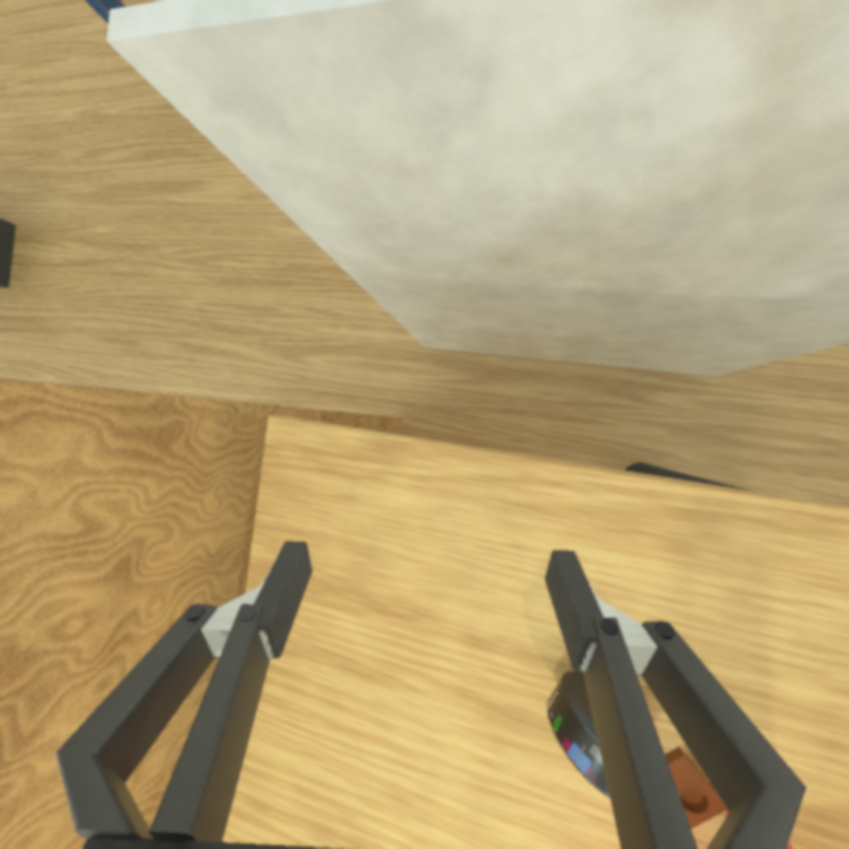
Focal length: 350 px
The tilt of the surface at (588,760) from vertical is 63 deg.
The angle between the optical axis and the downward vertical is 13 deg.
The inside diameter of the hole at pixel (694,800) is 22mm.
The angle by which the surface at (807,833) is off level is 0 deg.
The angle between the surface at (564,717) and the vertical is 26 deg.
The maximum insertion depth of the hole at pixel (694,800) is 8mm.
